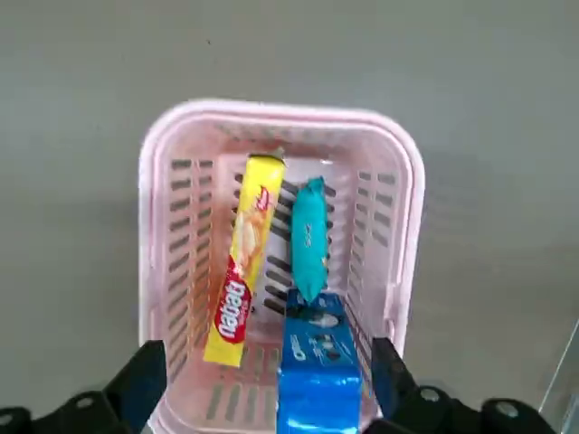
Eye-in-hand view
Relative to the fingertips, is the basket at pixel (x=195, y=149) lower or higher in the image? The basket at pixel (x=195, y=149) is higher in the image.
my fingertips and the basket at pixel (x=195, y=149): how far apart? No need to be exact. The basket at pixel (x=195, y=149) lies roughly 20 cm from the fingertips.
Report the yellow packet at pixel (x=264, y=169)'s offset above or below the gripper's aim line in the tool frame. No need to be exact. The up/down offset of the yellow packet at pixel (x=264, y=169) from the tool axis, in gripper coordinates, is 8 cm up.
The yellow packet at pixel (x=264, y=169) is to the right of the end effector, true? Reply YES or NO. NO
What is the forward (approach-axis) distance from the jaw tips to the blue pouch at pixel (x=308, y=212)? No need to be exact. The axial distance from the jaws to the blue pouch at pixel (x=308, y=212) is 20 cm.
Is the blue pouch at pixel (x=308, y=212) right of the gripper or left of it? Measured against the claw, the blue pouch at pixel (x=308, y=212) lies right.
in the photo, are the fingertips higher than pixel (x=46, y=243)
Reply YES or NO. NO.
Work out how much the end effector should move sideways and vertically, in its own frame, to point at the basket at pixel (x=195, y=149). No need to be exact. The sideways and vertical offset from the gripper's axis to the basket at pixel (x=195, y=149) is 8 cm left and 10 cm up.
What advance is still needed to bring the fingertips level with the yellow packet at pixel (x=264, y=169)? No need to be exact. Moving straight along its axis, the tool tip reaches the level of the yellow packet at pixel (x=264, y=169) after 15 cm.
